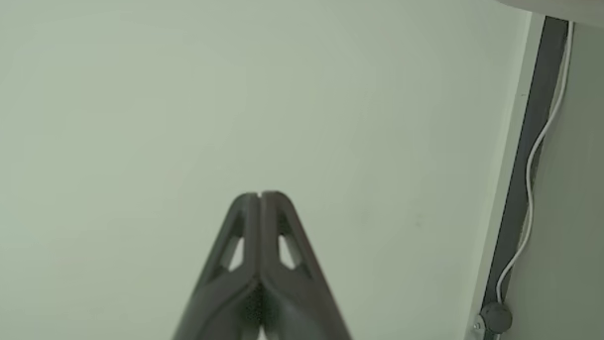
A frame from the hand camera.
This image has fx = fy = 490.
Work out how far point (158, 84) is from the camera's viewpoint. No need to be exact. 78 centimetres, roughly.
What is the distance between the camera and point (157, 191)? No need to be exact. It's about 86 centimetres away.
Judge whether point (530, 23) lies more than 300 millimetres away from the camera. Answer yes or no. Yes.
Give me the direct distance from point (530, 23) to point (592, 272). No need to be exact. They're about 38 centimetres apart.
